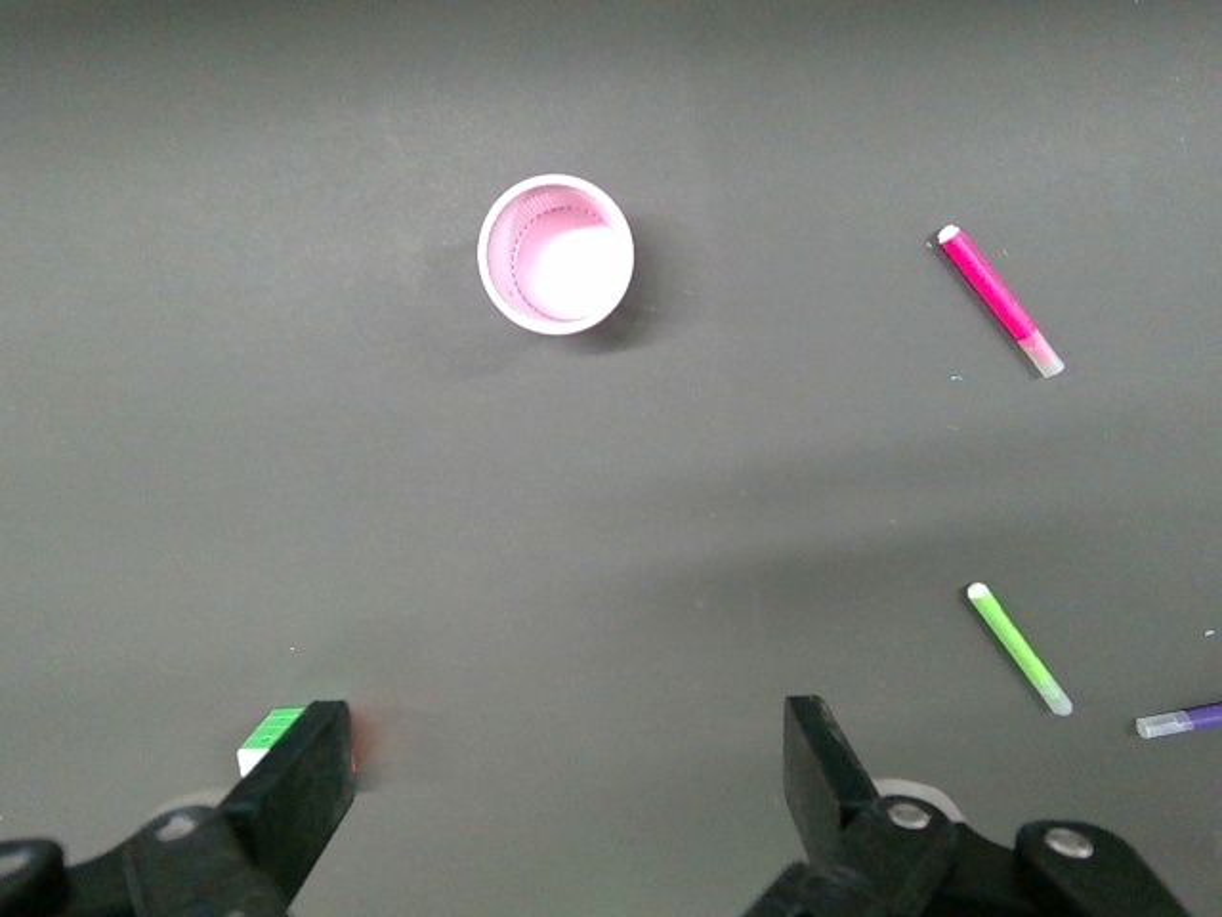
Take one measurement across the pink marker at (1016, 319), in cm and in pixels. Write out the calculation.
True span ~ 13.6 cm
Edge pixels: (943, 228), (1058, 371)
Span in pixels = sqrt((1058 - 943)**2 + (371 - 228)**2) = 184 px
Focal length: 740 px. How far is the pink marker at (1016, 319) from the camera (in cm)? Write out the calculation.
Distance from the camera = focal length * true span / span in pixels = 740 * 13.6 / 184 = 54.7 cm
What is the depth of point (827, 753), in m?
0.12
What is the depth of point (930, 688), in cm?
58.8
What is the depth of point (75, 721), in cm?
59.5
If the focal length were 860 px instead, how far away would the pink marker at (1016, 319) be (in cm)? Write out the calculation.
Distance from the camera = focal length * true span / span in pixels = 860 * 13.6 / 184 = 63.6 cm
